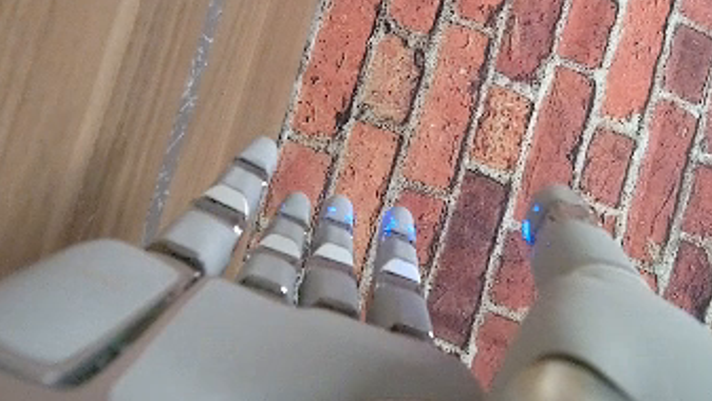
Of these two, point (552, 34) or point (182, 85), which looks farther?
point (552, 34)

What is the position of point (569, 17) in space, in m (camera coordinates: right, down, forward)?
(0.254, -0.200, 0.543)

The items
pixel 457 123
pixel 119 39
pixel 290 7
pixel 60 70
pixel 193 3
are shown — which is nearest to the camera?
pixel 60 70

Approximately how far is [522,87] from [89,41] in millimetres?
471

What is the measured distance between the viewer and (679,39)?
0.55m

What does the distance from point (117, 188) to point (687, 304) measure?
603 mm

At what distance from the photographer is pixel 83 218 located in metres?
0.20

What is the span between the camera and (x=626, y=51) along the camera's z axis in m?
0.54

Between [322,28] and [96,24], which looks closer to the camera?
[96,24]

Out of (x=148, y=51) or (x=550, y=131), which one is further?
(x=550, y=131)

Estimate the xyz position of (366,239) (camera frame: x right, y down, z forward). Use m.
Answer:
(0.013, 0.040, 0.528)

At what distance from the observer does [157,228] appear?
0.920 ft

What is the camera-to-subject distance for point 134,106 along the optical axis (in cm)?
21.6

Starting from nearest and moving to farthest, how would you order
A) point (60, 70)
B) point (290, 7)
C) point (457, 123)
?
1. point (60, 70)
2. point (290, 7)
3. point (457, 123)

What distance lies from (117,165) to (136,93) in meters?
0.03

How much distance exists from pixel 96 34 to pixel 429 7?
1.416ft

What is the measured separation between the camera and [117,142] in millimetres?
212

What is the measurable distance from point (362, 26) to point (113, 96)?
38.3 centimetres

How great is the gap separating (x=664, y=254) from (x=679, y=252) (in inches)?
0.73

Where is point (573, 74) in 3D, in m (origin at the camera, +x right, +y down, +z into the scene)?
(0.258, -0.137, 0.540)

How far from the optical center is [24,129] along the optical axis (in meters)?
0.16

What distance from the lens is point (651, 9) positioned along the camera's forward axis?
0.55 m

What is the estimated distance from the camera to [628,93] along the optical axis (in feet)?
1.78
